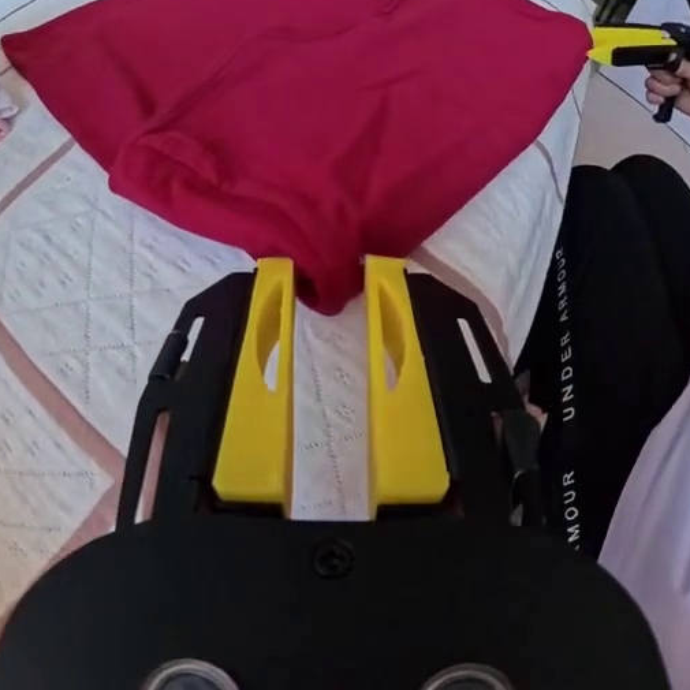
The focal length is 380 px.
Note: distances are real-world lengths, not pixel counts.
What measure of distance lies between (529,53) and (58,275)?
0.482m

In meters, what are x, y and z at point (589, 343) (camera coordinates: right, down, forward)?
(0.242, 0.008, 0.340)

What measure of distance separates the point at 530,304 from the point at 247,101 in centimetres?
27.5

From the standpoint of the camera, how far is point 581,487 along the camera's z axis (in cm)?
29.5

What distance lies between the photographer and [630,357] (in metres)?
0.311

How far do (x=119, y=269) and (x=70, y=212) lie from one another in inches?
2.51

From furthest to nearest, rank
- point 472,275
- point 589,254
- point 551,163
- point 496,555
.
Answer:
point 589,254
point 551,163
point 472,275
point 496,555

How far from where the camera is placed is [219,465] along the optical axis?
0.230 ft

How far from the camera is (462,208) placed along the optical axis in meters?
0.255

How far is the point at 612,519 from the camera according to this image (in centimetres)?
24.9

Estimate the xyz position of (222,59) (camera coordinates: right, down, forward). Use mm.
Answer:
(-102, -235, 249)

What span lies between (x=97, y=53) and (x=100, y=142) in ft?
0.453

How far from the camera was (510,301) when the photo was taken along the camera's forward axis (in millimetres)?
259

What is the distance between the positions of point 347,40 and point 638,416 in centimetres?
43.5

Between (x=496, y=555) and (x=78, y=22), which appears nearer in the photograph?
(x=496, y=555)

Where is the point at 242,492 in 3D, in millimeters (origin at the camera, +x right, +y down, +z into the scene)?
(-18, 28, 67)

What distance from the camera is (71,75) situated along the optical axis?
232mm

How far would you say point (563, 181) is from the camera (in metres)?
0.337

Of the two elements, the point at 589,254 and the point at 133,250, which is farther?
the point at 589,254

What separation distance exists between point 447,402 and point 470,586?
0.039m

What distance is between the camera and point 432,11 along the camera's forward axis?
31.1 centimetres

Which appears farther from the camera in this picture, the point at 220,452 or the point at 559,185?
the point at 559,185

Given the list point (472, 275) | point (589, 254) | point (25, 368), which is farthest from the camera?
point (589, 254)
